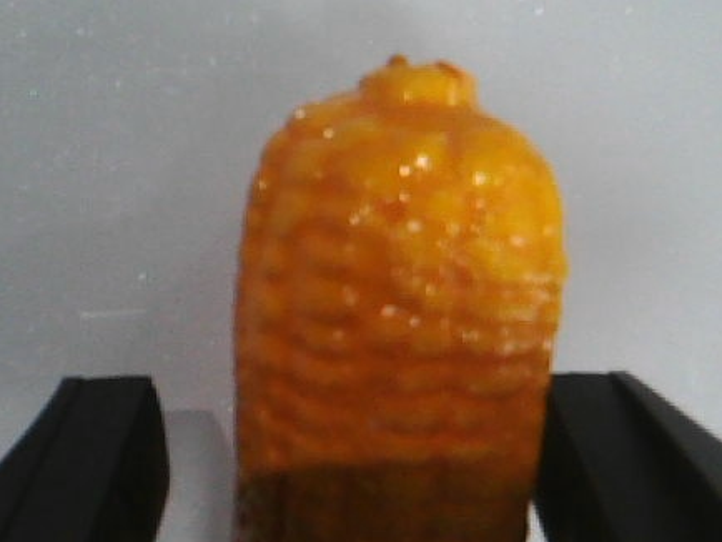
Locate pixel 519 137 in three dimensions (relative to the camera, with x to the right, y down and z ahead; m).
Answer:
(0.019, -0.016, 0.101)

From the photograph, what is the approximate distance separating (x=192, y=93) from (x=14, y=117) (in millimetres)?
29

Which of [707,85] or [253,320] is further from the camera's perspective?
[707,85]

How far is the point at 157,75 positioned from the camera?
130 mm

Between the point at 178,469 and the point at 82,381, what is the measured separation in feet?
0.13

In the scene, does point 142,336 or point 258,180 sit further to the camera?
point 142,336

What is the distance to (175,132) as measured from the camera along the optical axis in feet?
0.43

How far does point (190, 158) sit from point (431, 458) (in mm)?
66

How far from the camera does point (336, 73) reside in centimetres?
13.4

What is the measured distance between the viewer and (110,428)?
0.332 feet

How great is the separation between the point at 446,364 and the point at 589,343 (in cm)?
6.2

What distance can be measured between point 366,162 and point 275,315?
0.02 m

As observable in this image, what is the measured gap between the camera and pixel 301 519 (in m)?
0.10

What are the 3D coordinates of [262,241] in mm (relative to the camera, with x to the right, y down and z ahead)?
(-12, -4, 99)

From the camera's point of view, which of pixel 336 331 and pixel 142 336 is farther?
pixel 142 336

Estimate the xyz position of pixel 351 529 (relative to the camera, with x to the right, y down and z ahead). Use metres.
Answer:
(-0.001, 0.030, 0.098)

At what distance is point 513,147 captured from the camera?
9.8cm

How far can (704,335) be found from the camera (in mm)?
151

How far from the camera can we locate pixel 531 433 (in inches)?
4.03

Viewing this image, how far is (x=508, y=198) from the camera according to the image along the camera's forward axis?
9.5 centimetres
